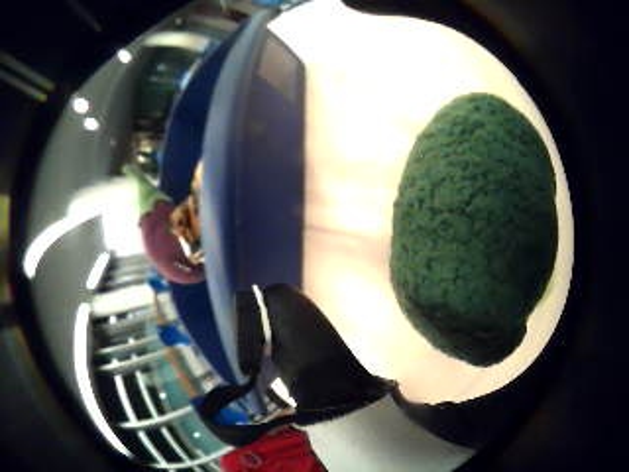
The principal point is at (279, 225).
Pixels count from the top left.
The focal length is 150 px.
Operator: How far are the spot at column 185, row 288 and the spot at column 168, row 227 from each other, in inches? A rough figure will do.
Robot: It comes to 5 in.
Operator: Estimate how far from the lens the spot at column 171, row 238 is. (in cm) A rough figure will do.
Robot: About 17 cm from the camera.
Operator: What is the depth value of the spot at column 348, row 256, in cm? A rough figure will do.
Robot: The camera is 13 cm from the spot at column 348, row 256.
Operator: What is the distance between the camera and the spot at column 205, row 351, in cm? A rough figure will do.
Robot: Roughly 16 cm.
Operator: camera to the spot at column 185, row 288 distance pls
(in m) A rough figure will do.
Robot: Somewhere near 0.24 m.
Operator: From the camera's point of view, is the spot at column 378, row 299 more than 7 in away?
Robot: No
